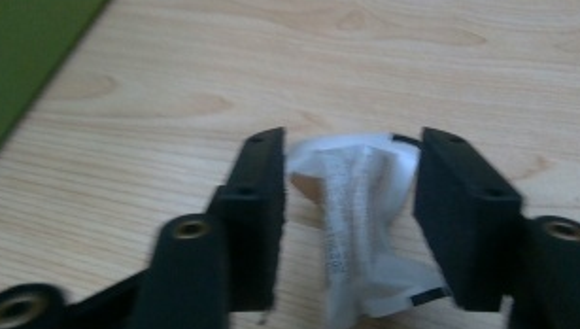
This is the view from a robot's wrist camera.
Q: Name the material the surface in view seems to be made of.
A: Light wood or wood-effect laminate
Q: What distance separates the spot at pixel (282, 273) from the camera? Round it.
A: 13cm
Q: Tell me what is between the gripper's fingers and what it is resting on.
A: A crumpled white packet is between the gripper's fingers, resting on a pale surface with a wood-grain pattern.
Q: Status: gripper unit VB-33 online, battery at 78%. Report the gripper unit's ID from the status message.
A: The gripper unit's ID is VB-33.
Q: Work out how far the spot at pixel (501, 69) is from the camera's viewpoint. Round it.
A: 16cm
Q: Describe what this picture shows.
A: Two black gripper fingers are on either side of a crumpled white packet with printing on it, on a light wood-grain surface with a green area in the top left corner.
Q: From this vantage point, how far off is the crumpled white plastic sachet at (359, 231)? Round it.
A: 11cm
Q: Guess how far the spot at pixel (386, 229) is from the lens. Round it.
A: 12cm
